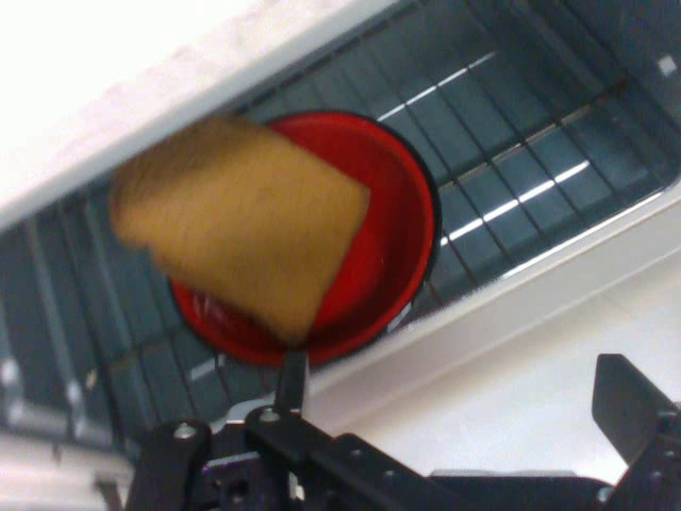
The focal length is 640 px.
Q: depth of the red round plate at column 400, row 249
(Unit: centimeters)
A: 37.3 centimeters, roughly.
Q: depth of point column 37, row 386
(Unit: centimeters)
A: 35.6 centimeters, roughly.
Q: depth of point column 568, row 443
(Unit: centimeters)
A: 38.1 centimeters, roughly.
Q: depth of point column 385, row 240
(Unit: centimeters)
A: 39.3 centimeters, roughly.
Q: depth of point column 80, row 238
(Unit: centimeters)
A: 49.7 centimeters, roughly.
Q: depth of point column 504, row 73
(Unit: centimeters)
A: 46.7 centimeters, roughly.
